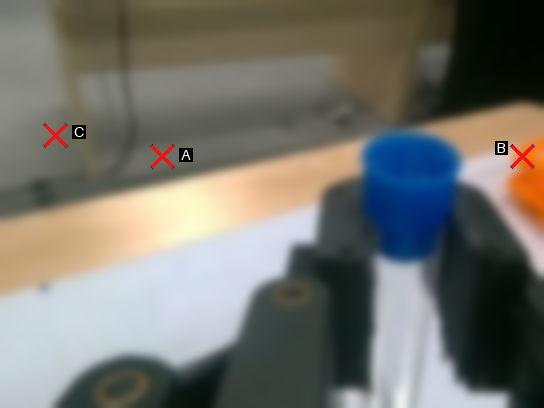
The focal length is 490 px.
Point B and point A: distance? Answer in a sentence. It comes to 57.8 inches.
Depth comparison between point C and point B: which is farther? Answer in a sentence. It's point C.
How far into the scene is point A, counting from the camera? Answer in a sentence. Point A sits about 67.6 inches away.
